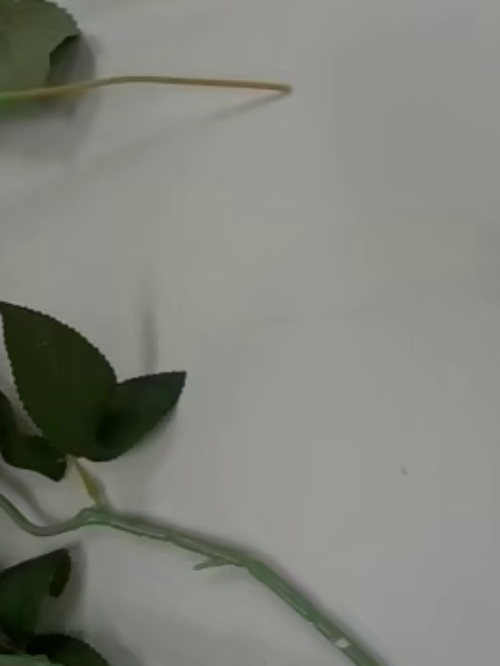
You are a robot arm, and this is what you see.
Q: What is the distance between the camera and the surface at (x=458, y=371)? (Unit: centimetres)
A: 30.0
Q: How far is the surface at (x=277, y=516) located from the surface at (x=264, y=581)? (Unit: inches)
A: 1.0
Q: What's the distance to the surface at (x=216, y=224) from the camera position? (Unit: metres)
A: 0.346
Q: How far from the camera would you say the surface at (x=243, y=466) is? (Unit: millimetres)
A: 312
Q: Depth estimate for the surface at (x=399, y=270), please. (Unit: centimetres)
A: 31.7
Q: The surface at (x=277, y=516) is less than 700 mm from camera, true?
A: yes
